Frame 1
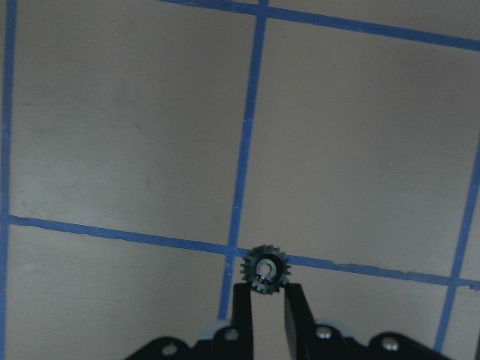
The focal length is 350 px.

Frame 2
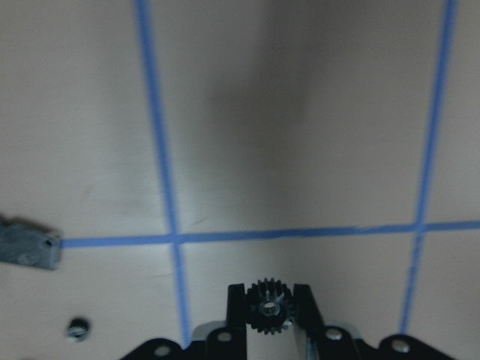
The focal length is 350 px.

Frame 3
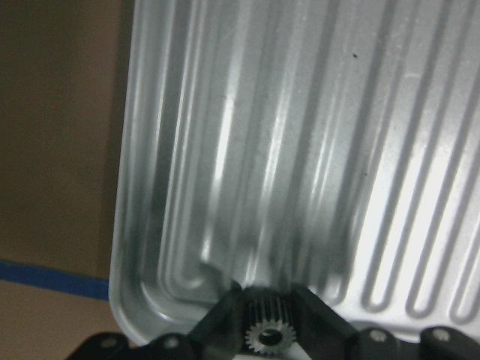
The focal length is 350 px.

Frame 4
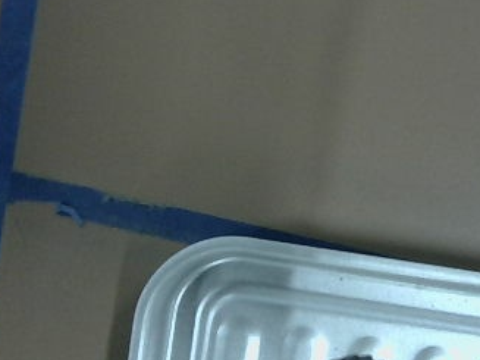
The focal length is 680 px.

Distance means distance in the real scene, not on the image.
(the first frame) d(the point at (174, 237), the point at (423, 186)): 26.1 cm
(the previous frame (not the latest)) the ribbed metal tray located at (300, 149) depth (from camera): 13.6 cm
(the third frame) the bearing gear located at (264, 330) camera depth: 13.3 cm
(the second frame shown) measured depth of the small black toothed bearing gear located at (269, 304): 15.2 cm
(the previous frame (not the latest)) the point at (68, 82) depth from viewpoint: 13.0 cm
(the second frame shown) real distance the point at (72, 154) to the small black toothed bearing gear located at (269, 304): 22.0 cm
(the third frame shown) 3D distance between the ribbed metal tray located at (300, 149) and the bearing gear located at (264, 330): 7.1 cm
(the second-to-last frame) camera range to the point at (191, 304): 14.5 cm
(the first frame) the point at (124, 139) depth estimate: 34.9 cm
